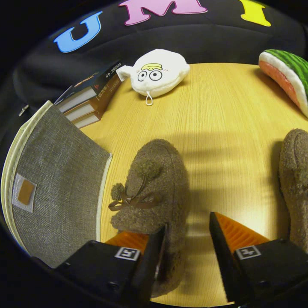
Operator: If you stretched a string from the round wooden table near (x=228, y=128) straight to the point at (x=231, y=208), how long would it be in cm? A rough figure will do.
Robot: 16 cm
Operator: How far from the camera would you say the point at (x=96, y=134) is in cm? A rough figure will do.
Robot: 37 cm
Operator: How far back from the point at (x=231, y=208) is the point at (x=202, y=171) along the optical axis in cm? A rough figure will do.
Robot: 5 cm
Operator: Which is the far one, the round wooden table near (x=228, y=128) or the point at (x=268, y=157)?
Robot: the round wooden table near (x=228, y=128)
